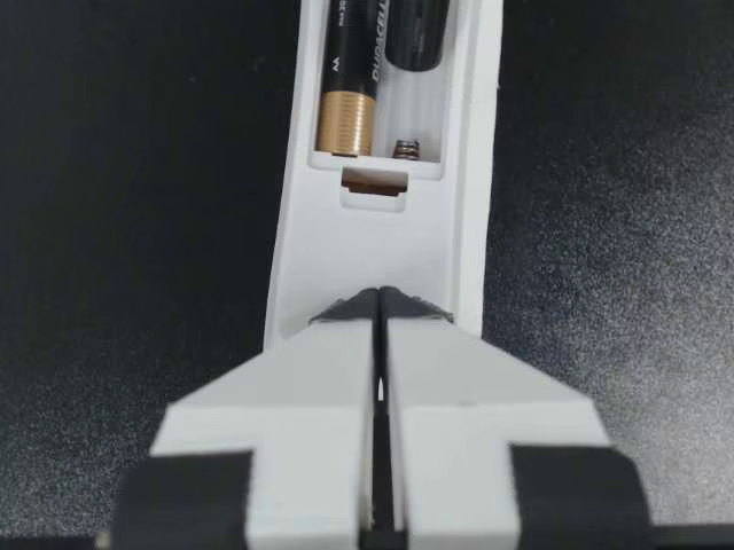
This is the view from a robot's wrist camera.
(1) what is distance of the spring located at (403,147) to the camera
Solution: 7.1 inches
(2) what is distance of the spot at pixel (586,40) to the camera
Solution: 8.1 inches
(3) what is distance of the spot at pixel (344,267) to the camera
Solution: 6.4 inches
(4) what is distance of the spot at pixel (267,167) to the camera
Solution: 7.9 inches
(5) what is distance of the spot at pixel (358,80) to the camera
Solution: 6.9 inches
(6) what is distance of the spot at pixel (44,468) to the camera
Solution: 7.6 inches
